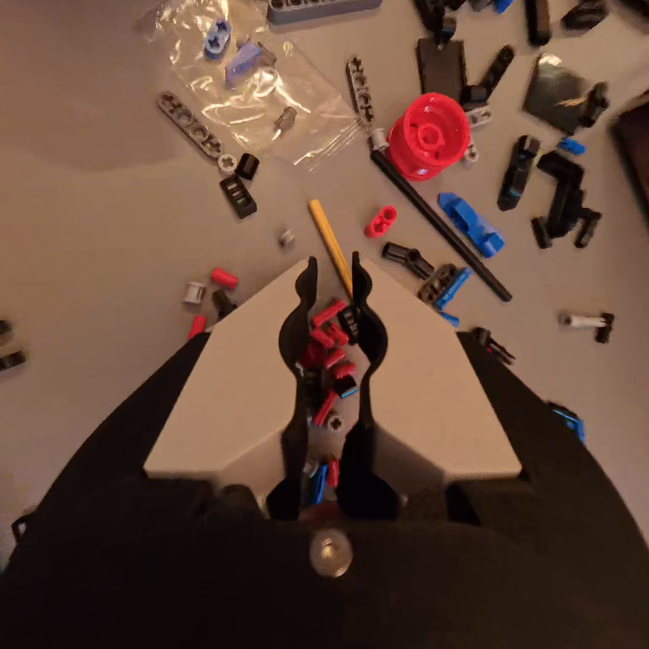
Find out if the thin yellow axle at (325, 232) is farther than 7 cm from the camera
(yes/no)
yes
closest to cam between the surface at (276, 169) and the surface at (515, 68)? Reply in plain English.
the surface at (276, 169)
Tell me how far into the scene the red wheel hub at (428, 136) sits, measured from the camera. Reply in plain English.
Maybe 15.6 cm.
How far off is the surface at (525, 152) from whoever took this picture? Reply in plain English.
17.2 cm or so.
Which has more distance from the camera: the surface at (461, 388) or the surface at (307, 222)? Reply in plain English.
The surface at (307, 222), I'd say.
